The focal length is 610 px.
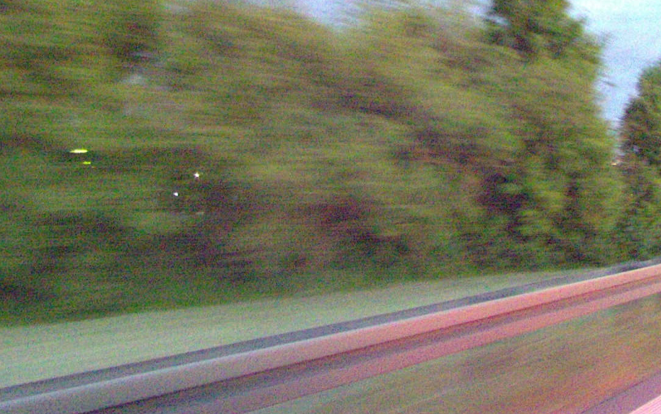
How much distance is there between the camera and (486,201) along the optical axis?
16638mm

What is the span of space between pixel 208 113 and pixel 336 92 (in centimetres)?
445

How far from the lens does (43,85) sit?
11561mm

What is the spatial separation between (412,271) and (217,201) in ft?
17.3

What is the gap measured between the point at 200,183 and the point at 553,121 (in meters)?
9.01

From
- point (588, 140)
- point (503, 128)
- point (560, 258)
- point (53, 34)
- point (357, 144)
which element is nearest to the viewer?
point (53, 34)

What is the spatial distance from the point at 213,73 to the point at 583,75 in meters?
8.70

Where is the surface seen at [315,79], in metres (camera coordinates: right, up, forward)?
(-0.36, 2.90, 14.24)

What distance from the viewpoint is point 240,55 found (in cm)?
1384

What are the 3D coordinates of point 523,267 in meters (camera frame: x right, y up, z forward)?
(5.28, -1.59, 16.47)

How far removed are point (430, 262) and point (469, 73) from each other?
531 cm

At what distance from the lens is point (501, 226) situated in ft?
53.5

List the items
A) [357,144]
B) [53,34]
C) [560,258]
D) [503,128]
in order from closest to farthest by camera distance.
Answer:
[53,34] → [357,144] → [503,128] → [560,258]

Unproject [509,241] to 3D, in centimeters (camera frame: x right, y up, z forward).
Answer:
(477, -89, 1601)

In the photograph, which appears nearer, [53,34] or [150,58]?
[53,34]

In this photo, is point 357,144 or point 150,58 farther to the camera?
point 150,58

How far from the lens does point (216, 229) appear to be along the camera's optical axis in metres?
14.0

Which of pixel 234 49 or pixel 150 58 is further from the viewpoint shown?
pixel 150 58

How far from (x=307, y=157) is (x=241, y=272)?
4104 millimetres

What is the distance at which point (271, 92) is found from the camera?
43.8 feet

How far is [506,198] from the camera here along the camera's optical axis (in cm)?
1587

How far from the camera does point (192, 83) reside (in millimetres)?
12451

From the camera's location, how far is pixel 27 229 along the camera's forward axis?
10339 mm
